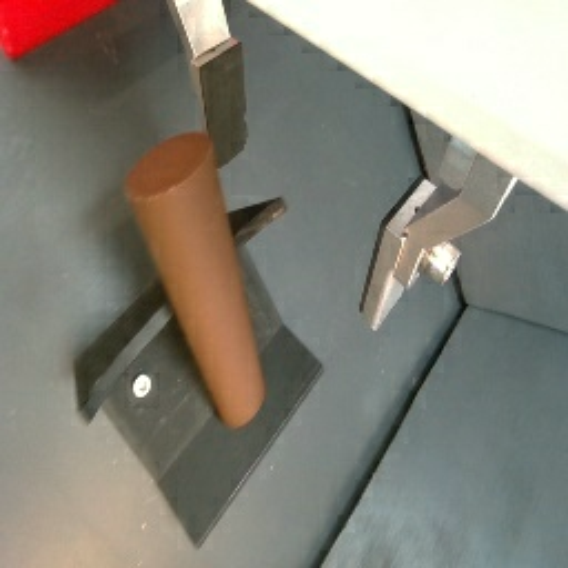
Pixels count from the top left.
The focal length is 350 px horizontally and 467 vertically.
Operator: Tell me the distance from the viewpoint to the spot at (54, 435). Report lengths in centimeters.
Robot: 19.4 cm
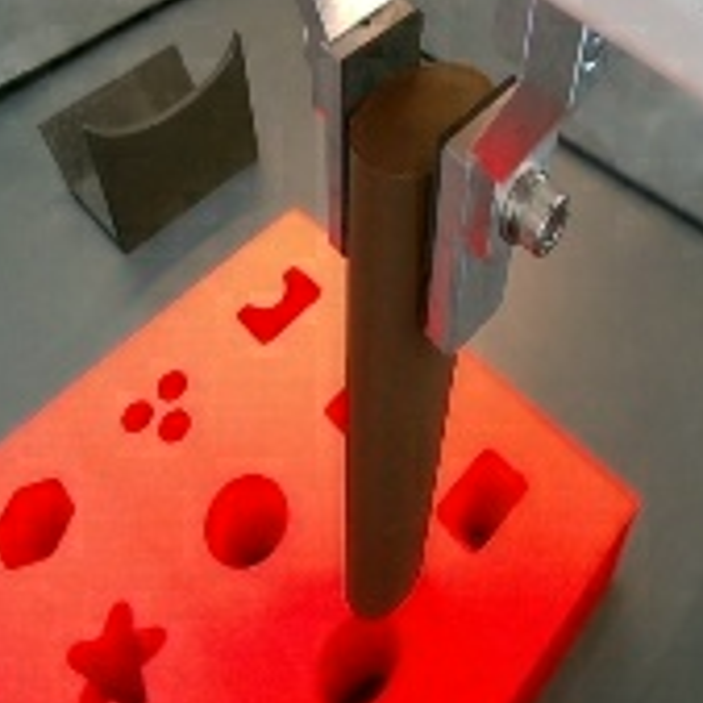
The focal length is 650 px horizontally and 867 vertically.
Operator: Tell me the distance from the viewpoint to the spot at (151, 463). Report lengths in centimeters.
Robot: 29.9 cm
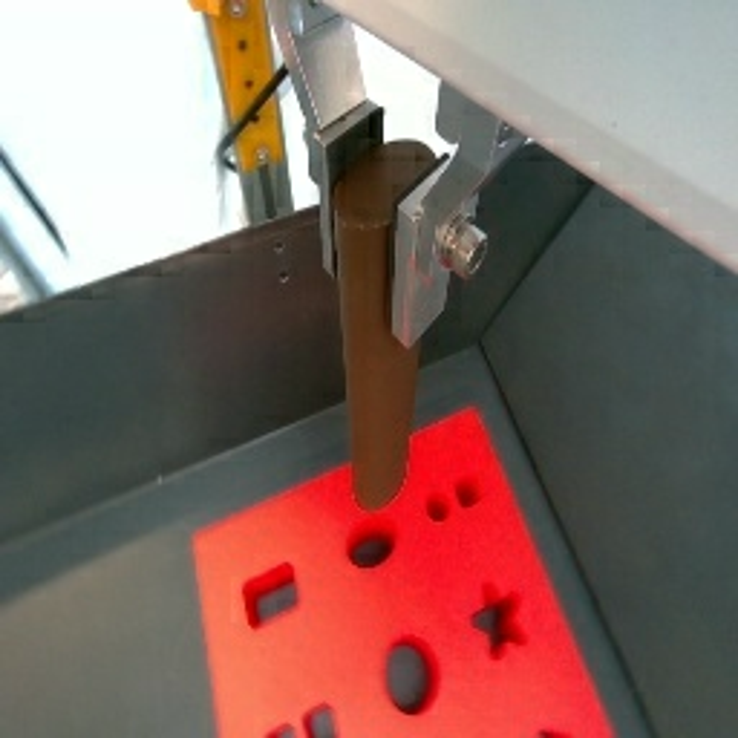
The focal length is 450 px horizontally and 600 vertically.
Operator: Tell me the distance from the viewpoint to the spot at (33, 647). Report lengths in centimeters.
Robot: 33.7 cm
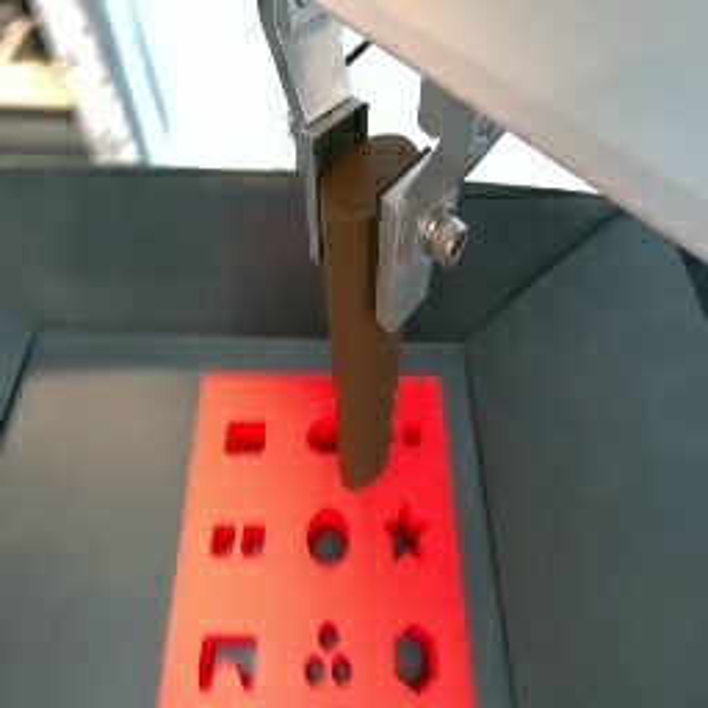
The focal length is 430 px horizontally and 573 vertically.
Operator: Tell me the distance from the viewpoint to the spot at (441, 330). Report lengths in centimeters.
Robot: 49.5 cm
